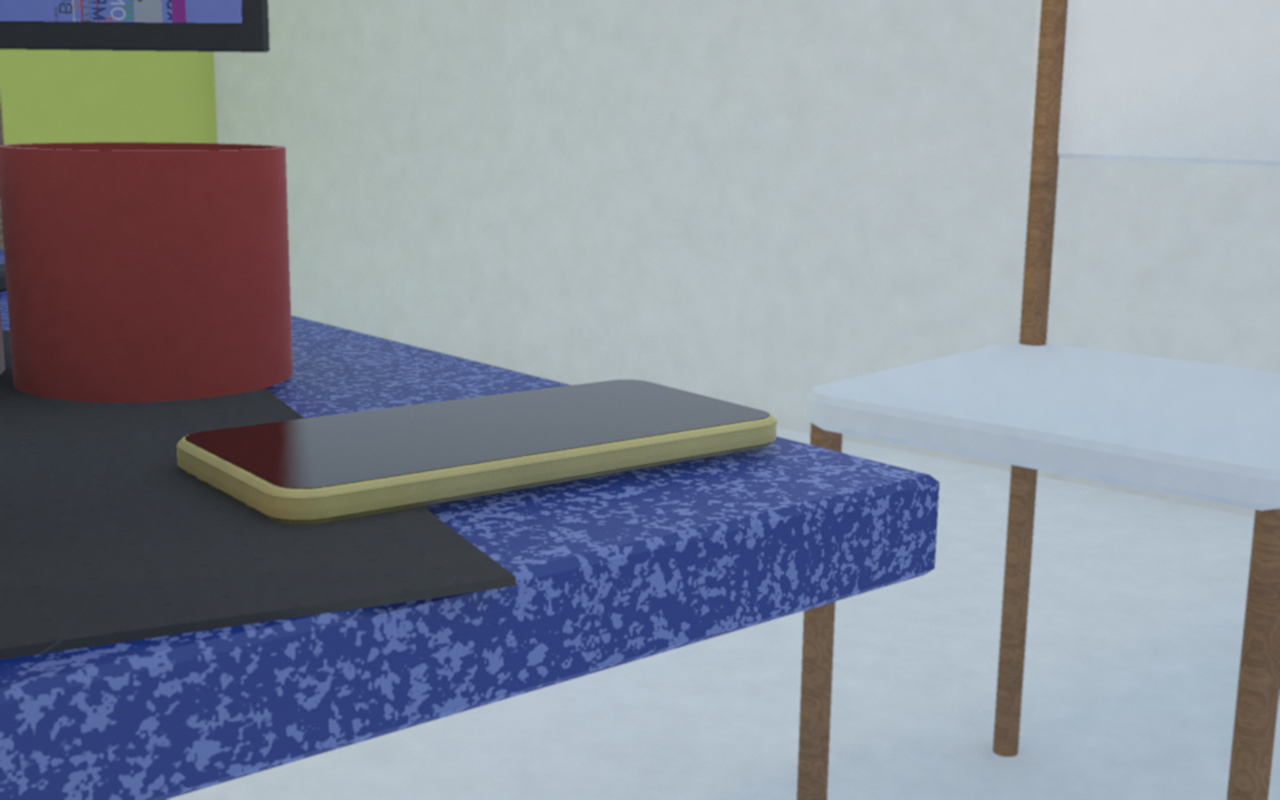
For the spot at pixel 251,330 versus the phone at 464,447, closer to the camera is the phone at 464,447.
Seen from the camera, of the spot at pixel 62,136 and the mug at 146,269 the further one is the spot at pixel 62,136.
Between the spot at pixel 79,719 and the spot at pixel 849,467, the one lying at greater depth is the spot at pixel 849,467.
The camera's distance to the spot at pixel 792,442 comes out to 42.9 cm.
Of the two, the spot at pixel 389,248 and the spot at pixel 13,332, the farther is the spot at pixel 389,248.
The phone at 464,447 and the spot at pixel 62,136 sit about 421.2 cm from each other.
